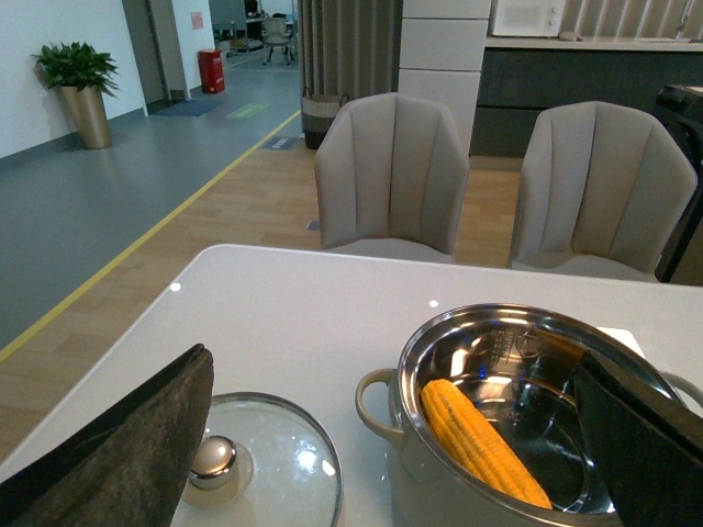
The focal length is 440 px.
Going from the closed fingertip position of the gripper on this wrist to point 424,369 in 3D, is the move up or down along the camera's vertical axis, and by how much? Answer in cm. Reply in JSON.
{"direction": "down", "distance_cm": 7.4}

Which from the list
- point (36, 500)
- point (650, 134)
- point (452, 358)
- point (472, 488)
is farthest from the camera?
point (650, 134)

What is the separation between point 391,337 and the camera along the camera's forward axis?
0.655m

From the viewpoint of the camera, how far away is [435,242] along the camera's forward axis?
1478 millimetres

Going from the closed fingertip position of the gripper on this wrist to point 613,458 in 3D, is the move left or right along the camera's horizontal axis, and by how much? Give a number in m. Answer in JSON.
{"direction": "right", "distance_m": 0.043}

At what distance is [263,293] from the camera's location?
2.487 feet

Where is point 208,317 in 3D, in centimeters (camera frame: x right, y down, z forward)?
(-22.8, 7.5, 70.0)

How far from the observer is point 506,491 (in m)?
0.322

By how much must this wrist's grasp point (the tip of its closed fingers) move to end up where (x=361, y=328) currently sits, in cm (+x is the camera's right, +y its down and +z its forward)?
(0.8, 6.8, 57.3)

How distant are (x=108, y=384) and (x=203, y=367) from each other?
22.59 inches

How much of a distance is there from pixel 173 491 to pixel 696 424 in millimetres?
94

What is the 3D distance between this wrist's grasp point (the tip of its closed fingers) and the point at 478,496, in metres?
0.245

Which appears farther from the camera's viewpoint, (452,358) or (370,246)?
(370,246)

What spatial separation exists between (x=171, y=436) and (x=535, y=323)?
432 mm

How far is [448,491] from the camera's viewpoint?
0.317 metres

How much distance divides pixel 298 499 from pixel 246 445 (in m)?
0.089

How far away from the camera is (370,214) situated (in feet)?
4.937

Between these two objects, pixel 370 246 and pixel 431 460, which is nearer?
pixel 431 460

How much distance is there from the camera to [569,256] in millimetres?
1455

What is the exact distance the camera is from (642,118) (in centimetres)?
123.4

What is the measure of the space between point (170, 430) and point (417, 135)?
1.355 meters

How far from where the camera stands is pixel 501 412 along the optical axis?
1.523 feet

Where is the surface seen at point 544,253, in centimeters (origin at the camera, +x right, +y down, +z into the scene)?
(65.0, -5.9, 146.8)

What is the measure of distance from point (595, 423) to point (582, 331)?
390mm

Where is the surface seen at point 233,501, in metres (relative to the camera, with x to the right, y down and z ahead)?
(-0.108, 0.213, 0.402)

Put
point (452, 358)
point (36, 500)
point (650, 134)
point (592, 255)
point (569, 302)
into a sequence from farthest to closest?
point (592, 255), point (650, 134), point (569, 302), point (452, 358), point (36, 500)
